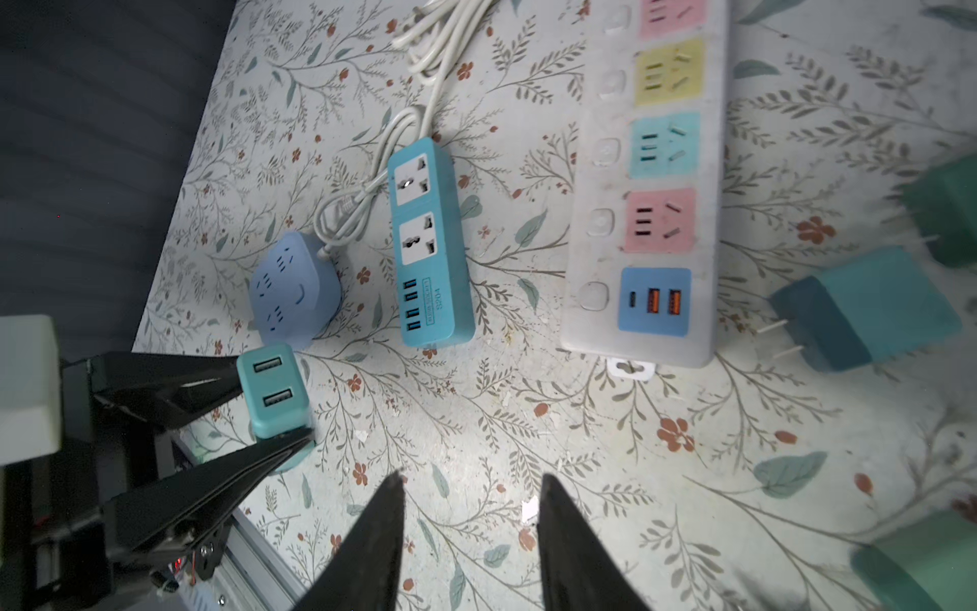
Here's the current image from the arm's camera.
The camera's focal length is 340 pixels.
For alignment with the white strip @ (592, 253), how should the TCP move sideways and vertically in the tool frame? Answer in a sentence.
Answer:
Go 75 millimetres to the right and 17 millimetres up.
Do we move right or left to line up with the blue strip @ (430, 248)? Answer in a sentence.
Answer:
The answer is left.
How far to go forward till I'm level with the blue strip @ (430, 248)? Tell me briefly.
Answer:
About 192 millimetres, forward only.
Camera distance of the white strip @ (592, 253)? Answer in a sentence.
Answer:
The camera is 206 millimetres from the white strip @ (592, 253).
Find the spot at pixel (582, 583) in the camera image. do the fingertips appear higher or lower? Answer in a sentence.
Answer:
The fingertips are higher in the camera image.
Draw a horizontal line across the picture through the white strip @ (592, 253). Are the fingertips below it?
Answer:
Yes.
